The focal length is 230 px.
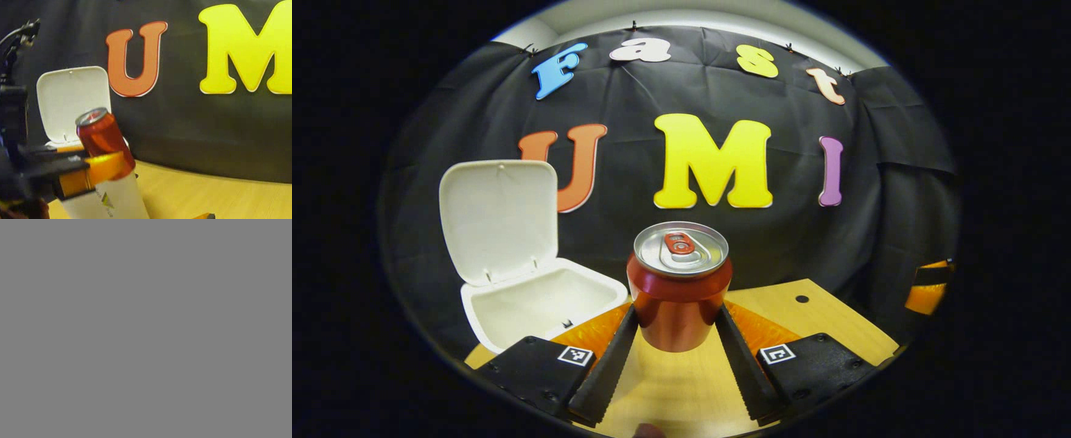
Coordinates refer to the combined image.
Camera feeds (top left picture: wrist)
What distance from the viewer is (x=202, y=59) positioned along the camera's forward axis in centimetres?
66.8

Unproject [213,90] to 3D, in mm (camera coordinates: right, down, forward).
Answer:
(206, -67, 661)

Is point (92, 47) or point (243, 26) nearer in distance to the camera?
point (243, 26)

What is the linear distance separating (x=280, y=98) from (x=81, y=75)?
0.557 meters

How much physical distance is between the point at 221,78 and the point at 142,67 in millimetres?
326

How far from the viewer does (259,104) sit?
1.875ft

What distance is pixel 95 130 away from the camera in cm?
35.8

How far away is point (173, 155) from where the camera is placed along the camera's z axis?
0.842m

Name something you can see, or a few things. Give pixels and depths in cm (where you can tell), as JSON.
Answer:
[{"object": "bare table", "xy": [263, 188], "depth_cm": 61.2}, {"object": "raised lid", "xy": [70, 95]}, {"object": "can", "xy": [100, 134], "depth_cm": 36.1}]

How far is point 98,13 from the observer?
3.388 ft

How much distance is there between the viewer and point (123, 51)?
2.964ft

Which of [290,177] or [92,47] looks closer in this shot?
[290,177]

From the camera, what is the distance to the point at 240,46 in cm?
57.8

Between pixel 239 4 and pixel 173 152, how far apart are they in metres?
0.631

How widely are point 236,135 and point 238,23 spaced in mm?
397

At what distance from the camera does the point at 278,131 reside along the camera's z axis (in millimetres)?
553

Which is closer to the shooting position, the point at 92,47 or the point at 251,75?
the point at 251,75

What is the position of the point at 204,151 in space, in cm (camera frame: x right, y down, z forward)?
(19.9, 16.7, 74.7)
